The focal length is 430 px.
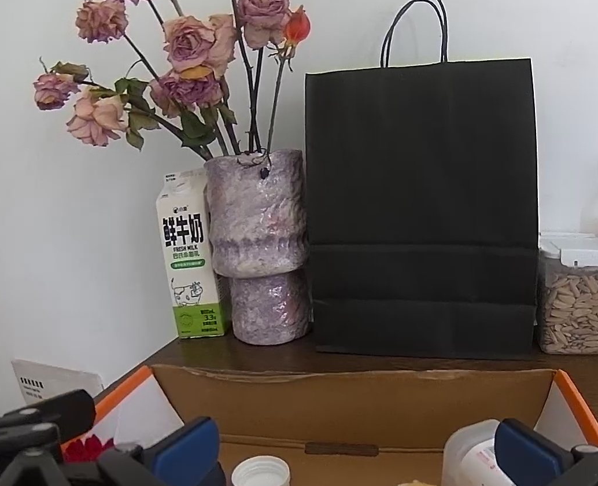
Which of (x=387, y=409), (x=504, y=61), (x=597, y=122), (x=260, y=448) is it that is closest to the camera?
(x=387, y=409)

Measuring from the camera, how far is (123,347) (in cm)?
81.0

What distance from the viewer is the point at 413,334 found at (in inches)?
18.38

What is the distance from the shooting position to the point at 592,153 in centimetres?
45.2

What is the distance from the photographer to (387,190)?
0.460 meters

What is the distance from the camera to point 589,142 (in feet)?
1.481

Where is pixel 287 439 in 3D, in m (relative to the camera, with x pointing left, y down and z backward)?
(0.013, 0.157, -0.322)

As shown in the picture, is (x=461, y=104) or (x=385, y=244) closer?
(x=461, y=104)

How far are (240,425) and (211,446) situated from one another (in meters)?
0.236

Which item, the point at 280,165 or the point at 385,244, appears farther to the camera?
the point at 280,165

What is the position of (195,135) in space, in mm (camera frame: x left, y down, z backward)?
(130, -137, -518)

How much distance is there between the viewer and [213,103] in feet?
1.485

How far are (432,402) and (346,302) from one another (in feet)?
0.709

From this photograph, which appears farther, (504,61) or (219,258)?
(219,258)

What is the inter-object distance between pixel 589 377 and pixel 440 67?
0.366 m

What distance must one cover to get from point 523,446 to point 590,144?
0.507 m

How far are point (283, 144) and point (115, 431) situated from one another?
0.442 meters

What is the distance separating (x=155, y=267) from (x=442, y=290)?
49.9 centimetres

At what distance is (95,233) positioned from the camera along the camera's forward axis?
2.553ft

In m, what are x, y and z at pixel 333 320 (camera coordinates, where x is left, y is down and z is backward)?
(-0.040, 0.090, -0.499)

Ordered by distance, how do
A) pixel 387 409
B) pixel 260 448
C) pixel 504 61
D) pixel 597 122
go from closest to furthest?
pixel 387 409 < pixel 260 448 < pixel 504 61 < pixel 597 122

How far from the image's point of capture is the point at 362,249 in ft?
1.562

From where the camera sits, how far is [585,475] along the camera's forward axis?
6.0 cm
